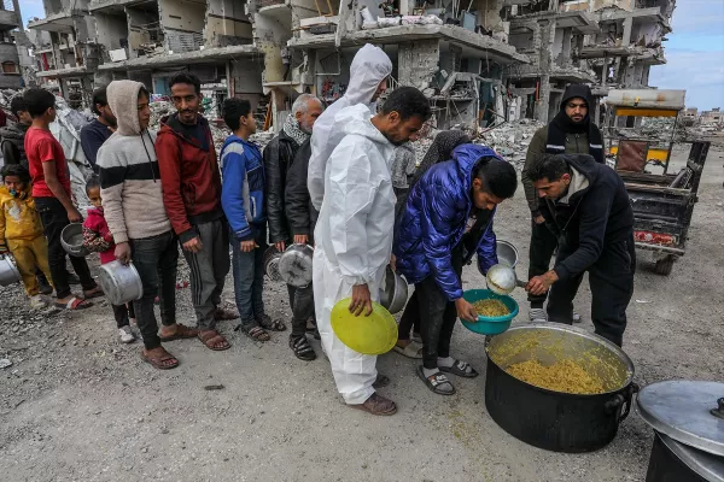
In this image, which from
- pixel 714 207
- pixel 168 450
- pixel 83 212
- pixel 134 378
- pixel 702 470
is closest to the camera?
pixel 702 470

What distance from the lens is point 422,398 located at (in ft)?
9.71

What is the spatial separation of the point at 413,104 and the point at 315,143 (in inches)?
32.8

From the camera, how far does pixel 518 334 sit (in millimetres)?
2912

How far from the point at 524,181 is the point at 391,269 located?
1.81m

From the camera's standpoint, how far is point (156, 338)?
10.7 ft

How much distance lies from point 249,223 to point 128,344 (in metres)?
1.43

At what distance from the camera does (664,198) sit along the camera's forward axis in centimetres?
494

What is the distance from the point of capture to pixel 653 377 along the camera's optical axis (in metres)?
3.22

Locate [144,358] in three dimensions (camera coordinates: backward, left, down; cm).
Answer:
(-329, 169, 91)

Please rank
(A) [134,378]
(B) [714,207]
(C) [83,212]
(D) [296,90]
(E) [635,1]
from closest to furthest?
(A) [134,378] → (C) [83,212] → (B) [714,207] → (D) [296,90] → (E) [635,1]

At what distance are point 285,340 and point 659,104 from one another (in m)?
6.39

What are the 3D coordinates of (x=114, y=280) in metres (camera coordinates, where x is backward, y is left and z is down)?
(-2.90, 1.70, 0.27)

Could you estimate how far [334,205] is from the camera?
2367 mm

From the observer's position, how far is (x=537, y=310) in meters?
4.03

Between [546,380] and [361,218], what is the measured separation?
1.54 metres

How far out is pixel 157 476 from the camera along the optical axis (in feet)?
7.43

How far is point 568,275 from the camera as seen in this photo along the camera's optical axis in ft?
9.04

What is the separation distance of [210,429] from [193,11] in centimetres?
2585

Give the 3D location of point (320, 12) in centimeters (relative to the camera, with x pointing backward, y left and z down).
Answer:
(-1714, 168, -923)

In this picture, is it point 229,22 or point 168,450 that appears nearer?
point 168,450

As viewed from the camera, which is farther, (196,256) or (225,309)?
(225,309)
